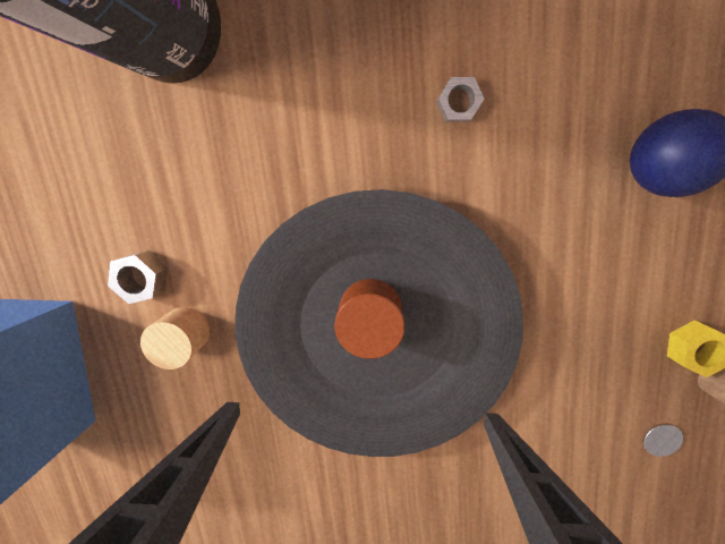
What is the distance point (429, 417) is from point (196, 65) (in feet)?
0.760

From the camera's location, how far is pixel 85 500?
0.271 metres

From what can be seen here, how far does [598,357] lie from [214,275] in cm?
23.6

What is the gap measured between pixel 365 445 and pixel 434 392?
0.055 metres

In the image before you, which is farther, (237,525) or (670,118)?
(237,525)

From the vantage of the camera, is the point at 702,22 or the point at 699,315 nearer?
the point at 702,22

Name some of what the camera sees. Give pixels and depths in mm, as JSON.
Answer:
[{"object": "ball", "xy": [680, 153], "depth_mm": 163}, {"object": "cylinder", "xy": [369, 320], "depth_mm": 191}, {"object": "nut", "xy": [472, 96], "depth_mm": 186}, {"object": "coin", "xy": [663, 440], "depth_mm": 237}, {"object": "plate", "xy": [440, 316], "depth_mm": 220}]

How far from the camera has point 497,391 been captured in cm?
21.9

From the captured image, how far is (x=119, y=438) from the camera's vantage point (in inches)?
10.08

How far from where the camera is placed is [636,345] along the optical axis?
0.224 metres

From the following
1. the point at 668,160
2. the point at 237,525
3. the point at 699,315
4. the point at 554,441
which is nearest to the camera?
the point at 668,160

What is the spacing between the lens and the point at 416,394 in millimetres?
232

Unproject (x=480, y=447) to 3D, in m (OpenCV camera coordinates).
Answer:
(0.078, 0.115, 0.246)

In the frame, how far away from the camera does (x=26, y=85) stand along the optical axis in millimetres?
200

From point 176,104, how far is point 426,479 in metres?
0.276

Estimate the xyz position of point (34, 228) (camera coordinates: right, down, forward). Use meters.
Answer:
(-0.192, -0.026, 0.220)

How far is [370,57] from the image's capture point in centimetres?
19.0

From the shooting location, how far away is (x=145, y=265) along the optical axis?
20.9 cm
